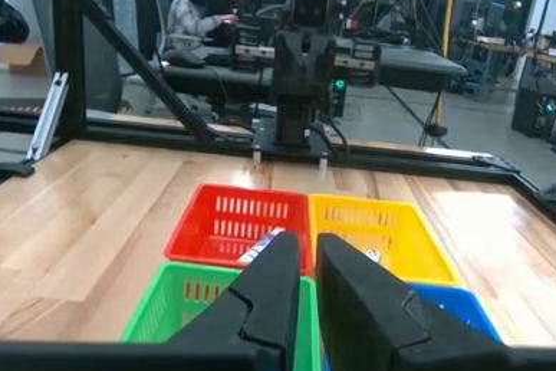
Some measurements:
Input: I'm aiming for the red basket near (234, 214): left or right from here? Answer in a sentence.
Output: The red basket near (234, 214) is positioned to the gripper's left.
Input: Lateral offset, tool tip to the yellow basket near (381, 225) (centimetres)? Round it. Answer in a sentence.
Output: The lateral offset of the yellow basket near (381, 225) from the gripper fingertips is 10 cm right.
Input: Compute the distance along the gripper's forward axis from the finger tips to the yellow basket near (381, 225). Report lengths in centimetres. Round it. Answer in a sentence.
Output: The forward distance from the fingertips along the tool axis to the yellow basket near (381, 225) is 34 cm.
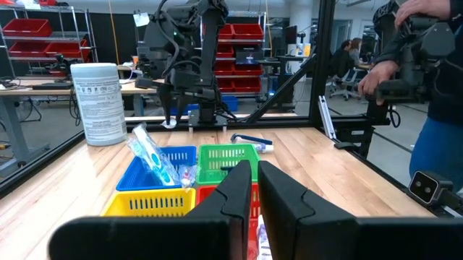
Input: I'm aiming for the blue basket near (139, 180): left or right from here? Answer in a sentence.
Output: The blue basket near (139, 180) is positioned to the gripper's left.
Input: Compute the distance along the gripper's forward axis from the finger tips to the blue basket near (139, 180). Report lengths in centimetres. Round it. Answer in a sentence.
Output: The forward distance from the fingertips along the tool axis to the blue basket near (139, 180) is 25 cm.
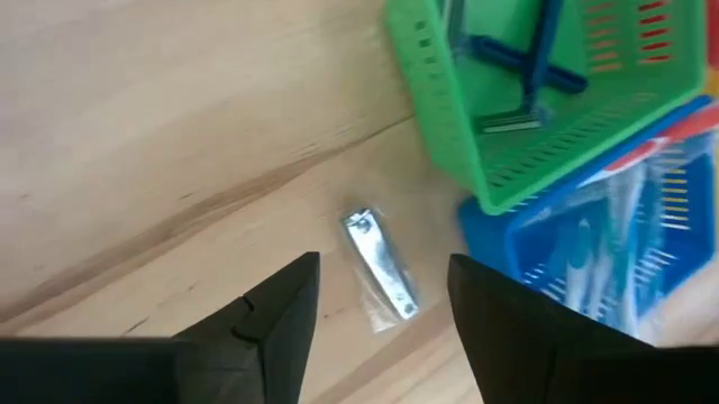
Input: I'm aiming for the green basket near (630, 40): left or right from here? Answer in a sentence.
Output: The green basket near (630, 40) is positioned to the gripper's right.
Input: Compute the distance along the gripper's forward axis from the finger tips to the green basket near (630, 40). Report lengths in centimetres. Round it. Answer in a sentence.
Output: The forward distance from the fingertips along the tool axis to the green basket near (630, 40) is 13 cm.
